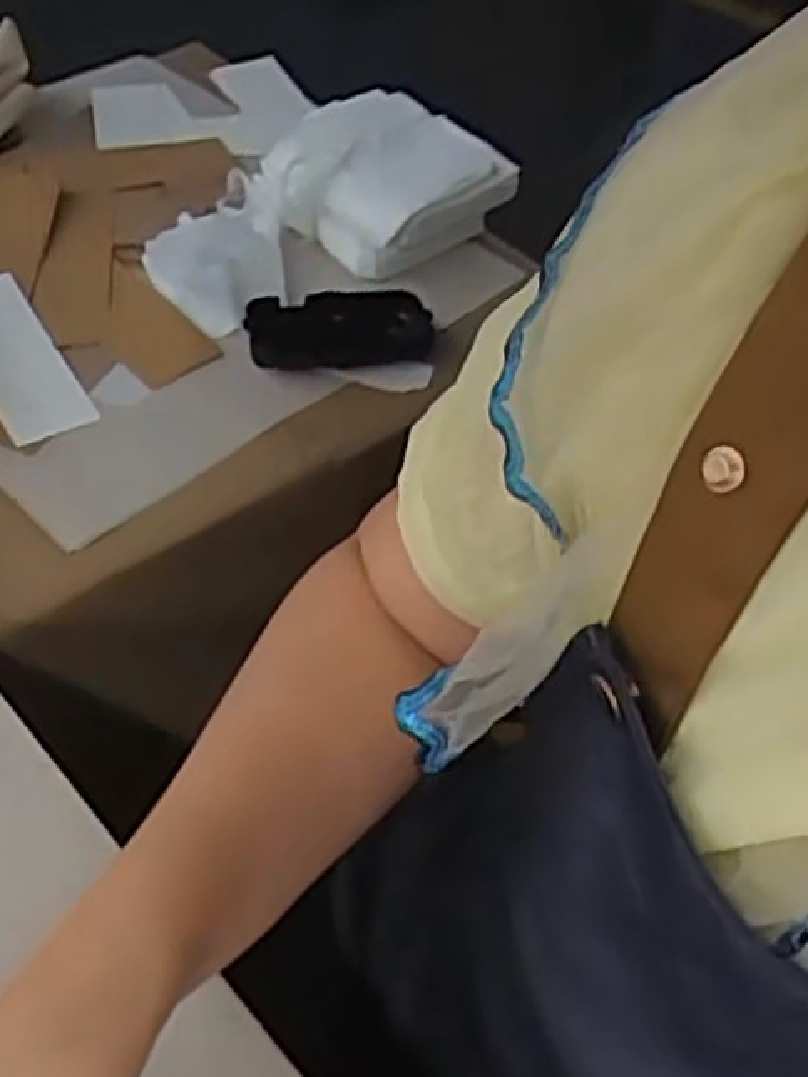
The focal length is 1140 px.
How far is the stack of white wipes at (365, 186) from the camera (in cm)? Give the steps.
Endpoints: (299, 122), (474, 236)
Physical size ≈ 14.2 cm
Apparent size = √((474 − 299)² + (236 − 122)²) = 209 px
Distance = focal length × physical size / apparent size = 1140 × 14.2 / 209 = 77.5 cm
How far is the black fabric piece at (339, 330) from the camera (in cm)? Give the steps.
Endpoints: (248, 334), (434, 325)
Physical size ≈ 11.4 cm
Apparent size = √((434 − 248)² + (334 − 325)²) = 186 px
Distance = focal length × physical size / apparent size = 1140 × 11.4 / 186 = 69.9 cm
